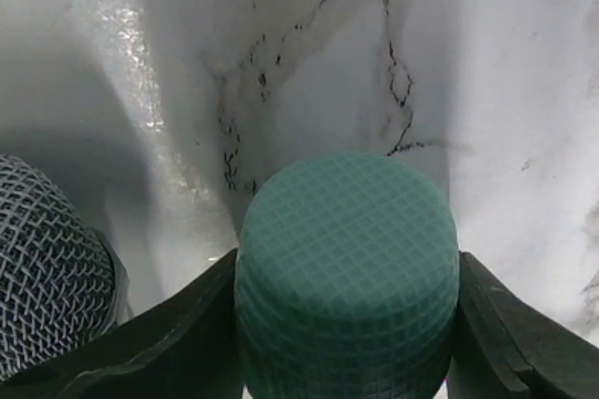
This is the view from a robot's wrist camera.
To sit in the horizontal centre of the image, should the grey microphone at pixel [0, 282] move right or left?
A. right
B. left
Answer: A. right
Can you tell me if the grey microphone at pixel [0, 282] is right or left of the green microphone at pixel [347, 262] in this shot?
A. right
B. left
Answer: B. left
